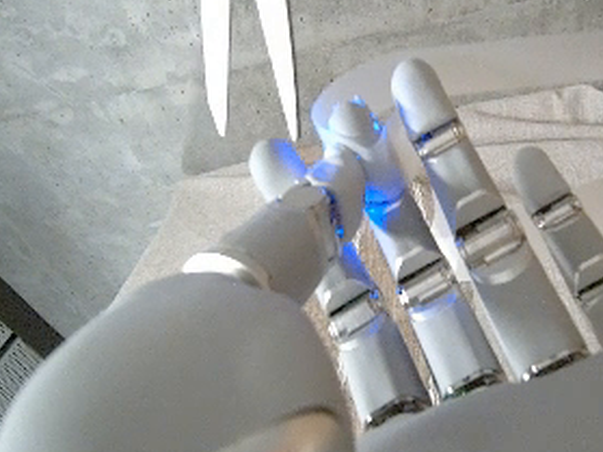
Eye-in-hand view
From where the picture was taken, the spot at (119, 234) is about 128.8cm away.
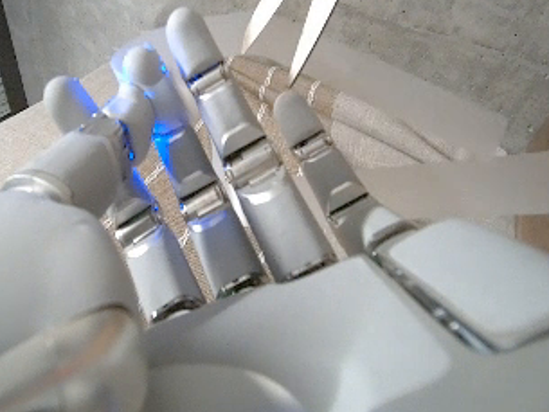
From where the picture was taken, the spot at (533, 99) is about 81.0cm away.
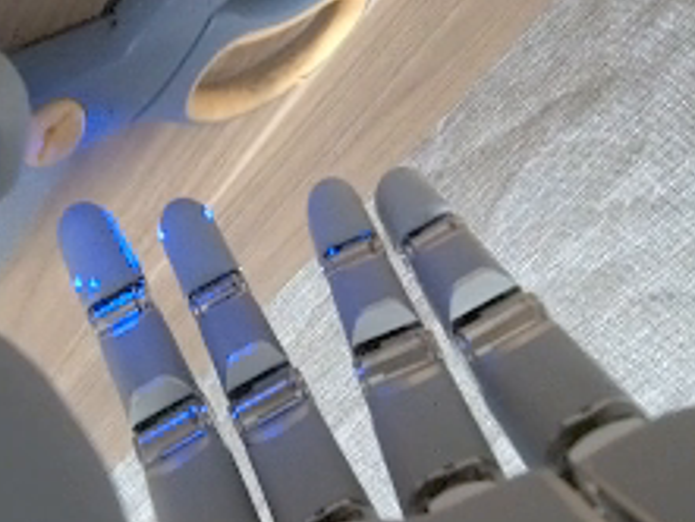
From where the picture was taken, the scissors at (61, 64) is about 14.0cm away.
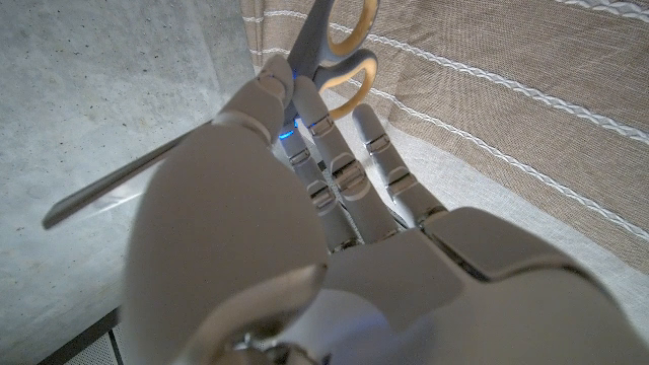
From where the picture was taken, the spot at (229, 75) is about 95.2cm away.
